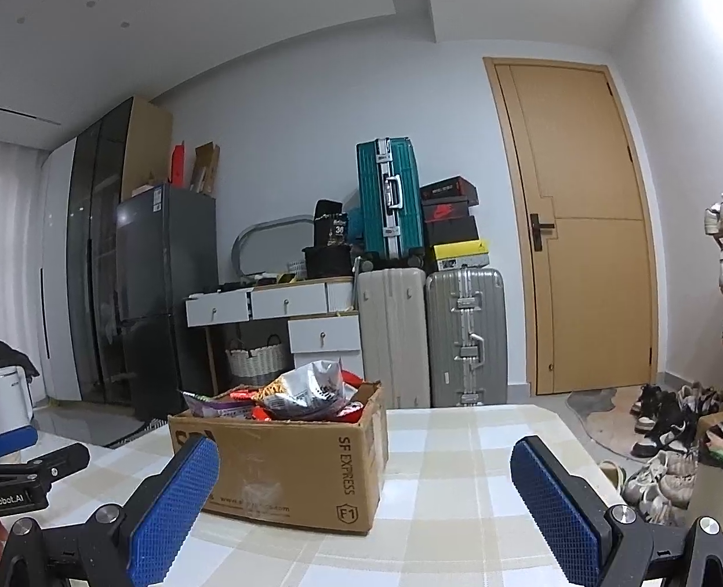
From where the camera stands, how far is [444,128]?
2135mm

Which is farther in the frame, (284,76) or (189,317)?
(284,76)

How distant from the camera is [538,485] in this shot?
3.19 inches

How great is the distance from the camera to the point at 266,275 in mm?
2061

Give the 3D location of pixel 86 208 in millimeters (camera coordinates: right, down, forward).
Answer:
(-2291, -806, 2269)

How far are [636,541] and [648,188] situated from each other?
8.866 ft

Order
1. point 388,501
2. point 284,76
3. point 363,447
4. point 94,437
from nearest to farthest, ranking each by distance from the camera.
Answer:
point 363,447
point 388,501
point 94,437
point 284,76

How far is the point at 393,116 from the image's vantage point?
2.211 meters

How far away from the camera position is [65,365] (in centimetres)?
238.4

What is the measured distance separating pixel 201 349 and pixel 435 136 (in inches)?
80.32

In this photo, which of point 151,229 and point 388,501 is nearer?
point 388,501

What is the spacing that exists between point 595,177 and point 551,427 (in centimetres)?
216.3

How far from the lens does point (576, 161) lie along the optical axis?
76.13 inches

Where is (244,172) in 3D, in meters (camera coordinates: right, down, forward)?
(-0.854, -0.908, 2.429)

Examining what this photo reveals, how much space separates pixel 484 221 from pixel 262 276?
1367 mm

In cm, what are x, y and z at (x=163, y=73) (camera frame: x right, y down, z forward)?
(-169.2, -199.0, 231.0)

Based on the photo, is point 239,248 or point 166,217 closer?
point 166,217

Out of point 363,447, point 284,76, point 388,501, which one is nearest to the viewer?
point 363,447

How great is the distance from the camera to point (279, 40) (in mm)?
2409

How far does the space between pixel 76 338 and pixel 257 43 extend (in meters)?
2.908

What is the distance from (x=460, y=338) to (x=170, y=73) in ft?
10.269

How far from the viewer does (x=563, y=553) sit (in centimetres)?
6.0

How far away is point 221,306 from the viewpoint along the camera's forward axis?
1.882 meters
